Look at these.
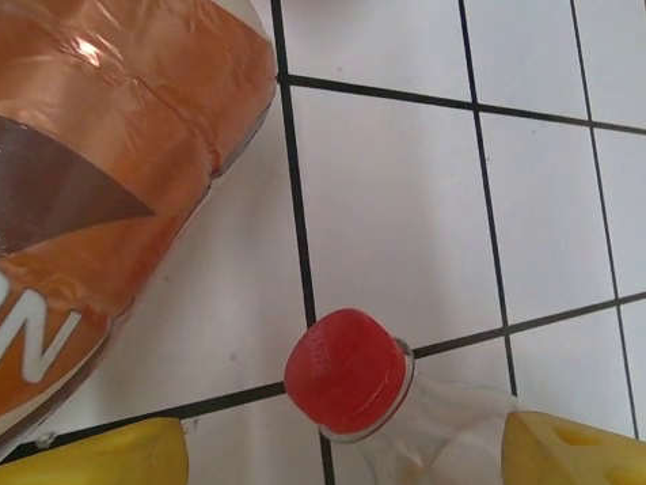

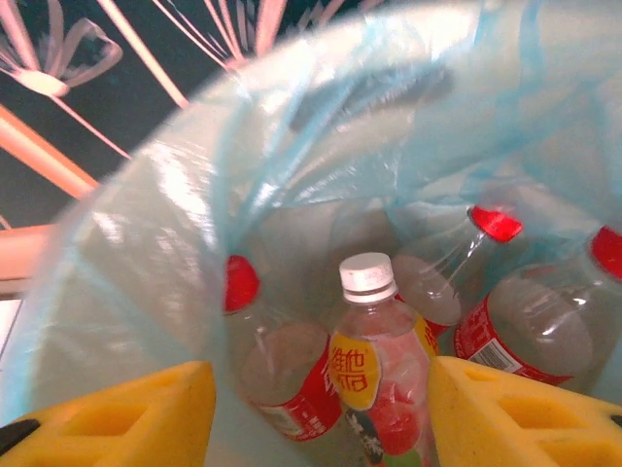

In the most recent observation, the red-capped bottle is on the right.
